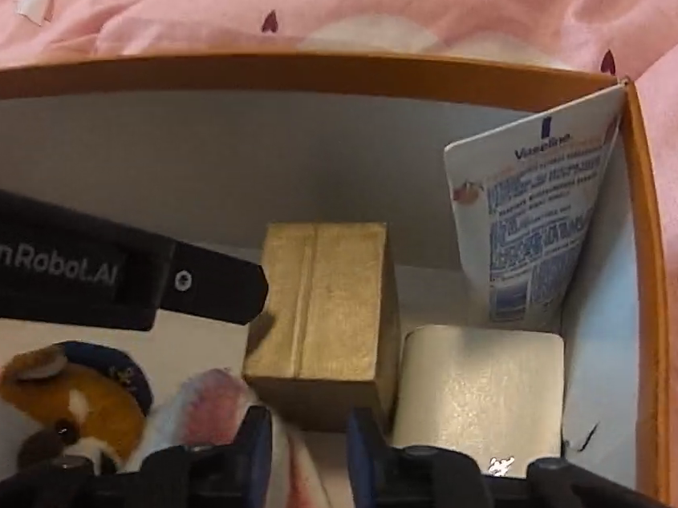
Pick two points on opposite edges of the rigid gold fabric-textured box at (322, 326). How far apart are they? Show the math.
Physical span ~ 7.2 cm
Endpoints: (322, 223), (322, 430)
Span in the image = 430 - 223 = 207 px
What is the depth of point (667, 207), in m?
0.216
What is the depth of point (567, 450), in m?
0.179
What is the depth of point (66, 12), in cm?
42.0
